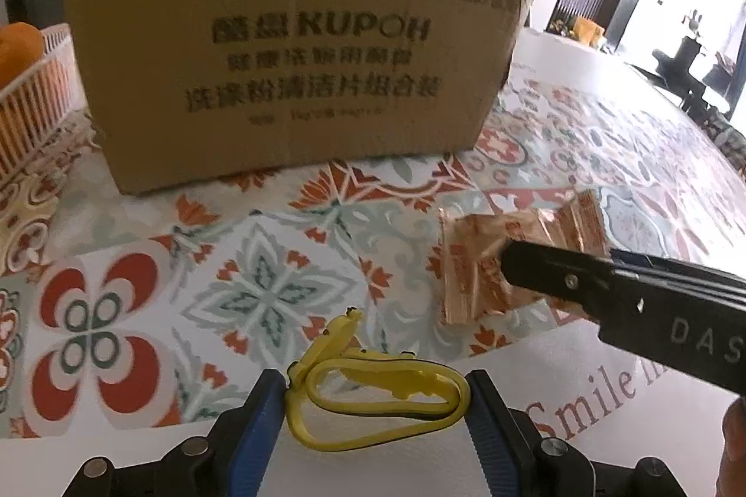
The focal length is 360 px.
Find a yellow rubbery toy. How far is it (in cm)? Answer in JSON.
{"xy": [402, 374], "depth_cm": 10.9}
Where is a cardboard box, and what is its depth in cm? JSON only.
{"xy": [241, 36], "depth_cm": 12.3}
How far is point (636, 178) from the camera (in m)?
0.292
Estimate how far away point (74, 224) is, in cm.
16.2
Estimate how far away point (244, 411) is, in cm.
8.8
